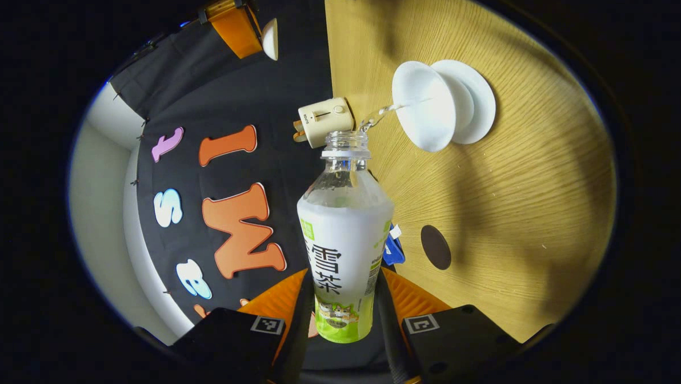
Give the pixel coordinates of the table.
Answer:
[519, 203]

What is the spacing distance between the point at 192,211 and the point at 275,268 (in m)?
0.441

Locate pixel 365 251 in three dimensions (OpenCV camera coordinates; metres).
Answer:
(0.013, 0.035, 0.091)

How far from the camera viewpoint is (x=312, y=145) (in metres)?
0.573

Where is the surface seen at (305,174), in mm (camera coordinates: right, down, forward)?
(-122, -71, 632)

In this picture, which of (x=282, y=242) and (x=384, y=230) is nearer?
(x=384, y=230)

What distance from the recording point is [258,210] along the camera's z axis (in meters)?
0.593

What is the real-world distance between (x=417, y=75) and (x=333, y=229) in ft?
0.451

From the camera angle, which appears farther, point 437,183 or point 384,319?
point 437,183

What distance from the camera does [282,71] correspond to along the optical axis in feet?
1.742

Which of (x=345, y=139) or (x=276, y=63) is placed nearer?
(x=345, y=139)

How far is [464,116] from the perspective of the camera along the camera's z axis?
0.096 m

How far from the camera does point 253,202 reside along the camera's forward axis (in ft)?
1.952

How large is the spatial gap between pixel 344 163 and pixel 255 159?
0.611 m

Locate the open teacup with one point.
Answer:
(424, 115)

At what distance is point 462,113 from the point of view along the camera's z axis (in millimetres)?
93

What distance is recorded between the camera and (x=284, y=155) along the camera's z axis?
0.616 metres

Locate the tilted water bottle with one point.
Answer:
(345,237)

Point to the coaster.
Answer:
[436, 247]

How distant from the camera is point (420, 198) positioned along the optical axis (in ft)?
0.904

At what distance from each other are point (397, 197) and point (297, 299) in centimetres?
32.5
